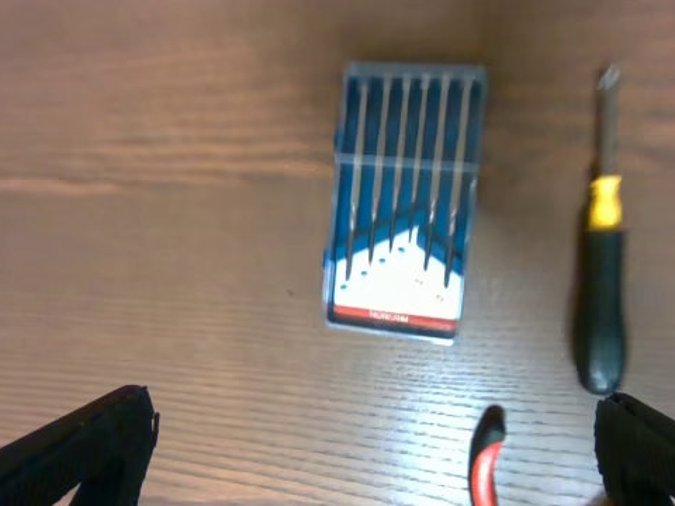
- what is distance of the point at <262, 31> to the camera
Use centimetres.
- Roughly 26.0 centimetres from the viewpoint.
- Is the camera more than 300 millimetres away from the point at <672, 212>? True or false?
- False.
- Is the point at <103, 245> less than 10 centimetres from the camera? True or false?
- False.
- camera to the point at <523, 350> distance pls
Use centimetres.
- Close to 22.3 centimetres.
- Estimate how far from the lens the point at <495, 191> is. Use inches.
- Around 8.9 inches.
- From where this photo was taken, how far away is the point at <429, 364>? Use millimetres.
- 237 millimetres or so.
